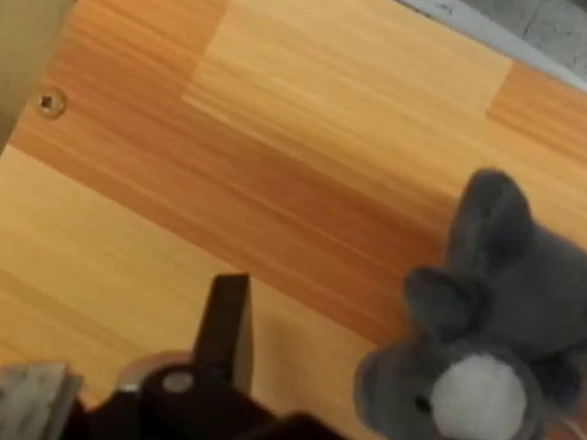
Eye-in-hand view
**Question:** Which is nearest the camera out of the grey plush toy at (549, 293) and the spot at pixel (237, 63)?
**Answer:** The grey plush toy at (549, 293).

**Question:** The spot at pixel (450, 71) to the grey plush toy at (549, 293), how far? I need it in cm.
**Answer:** 6 centimetres.

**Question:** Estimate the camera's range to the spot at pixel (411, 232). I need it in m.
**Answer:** 0.20 metres.

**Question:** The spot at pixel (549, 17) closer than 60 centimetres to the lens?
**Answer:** No.

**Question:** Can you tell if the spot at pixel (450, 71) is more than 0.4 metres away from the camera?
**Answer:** No.

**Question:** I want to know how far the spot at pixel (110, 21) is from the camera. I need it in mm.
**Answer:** 210 millimetres.

